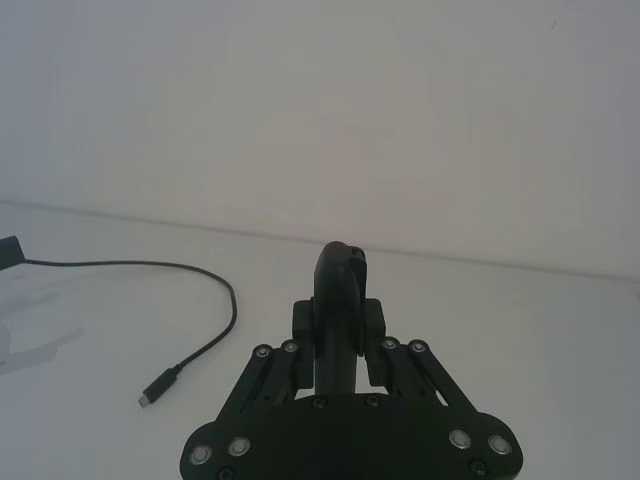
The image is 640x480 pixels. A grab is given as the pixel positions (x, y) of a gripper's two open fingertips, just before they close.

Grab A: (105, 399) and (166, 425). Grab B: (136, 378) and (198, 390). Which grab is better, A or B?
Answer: B

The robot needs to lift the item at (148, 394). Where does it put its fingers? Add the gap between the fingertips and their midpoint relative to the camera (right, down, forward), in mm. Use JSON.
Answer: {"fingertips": [[152, 375], [185, 390]], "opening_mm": 34, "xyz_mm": [-118, 110, 300]}

